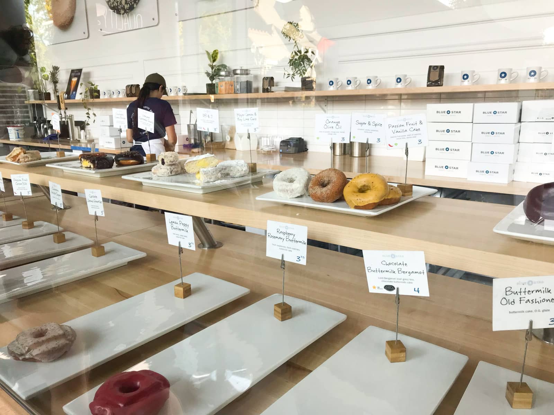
- which is nearer, point <137, 67> or the powdered sugar doughnut at <292, 183>
- The powdered sugar doughnut at <292, 183>.
- How far back from the lens is the orange glazed doughnut at <365, 191>?
- 0.971 m.
- nearer the camera? point <23, 308> or point <86, 350>
- Point <86, 350>.
- The white ceramic tray at <342, 204>: less than 1.5 m from camera? Write 1 for yes and 0 for no.
- 1
- Between the white ceramic tray at <342, 204> and the powdered sugar doughnut at <292, 183>, how far is it?
- 0.125 m.
- What depth would a depth sensor at the camera report for point <410, 305>?
- 1.115 m.
